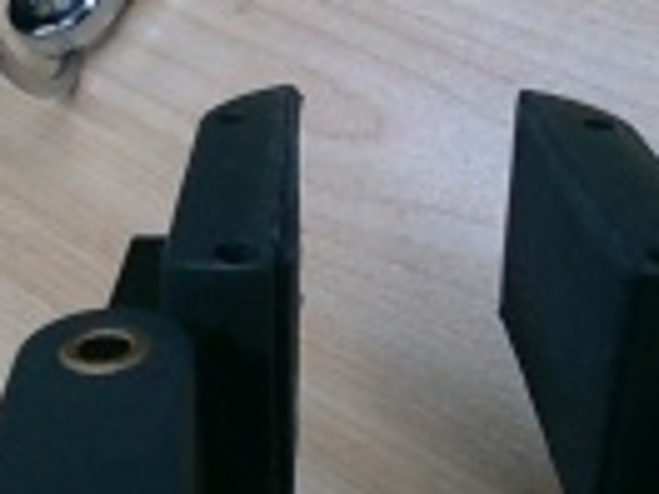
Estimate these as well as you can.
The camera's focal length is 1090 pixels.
How far into the scene is point <456, 331>, counting from the camera? (Unit: cm)
13.4
What is the depth value of point <391, 212>? (Unit: cm)
14.5
Tell me the depth offset from point <222, 406> to point <67, 102>. (Unit: cm)
9.4
which is deeper point <606, 411> or point <22, 42>
point <22, 42>
From point <222, 406>, how far is point <67, 102>? (Unit: cm)
10.6
What depth does the camera see point <307, 396> at? (Unit: cm)
13.6
Point <456, 331> to point <606, 411>, how far? (Unit: cm)
5.4
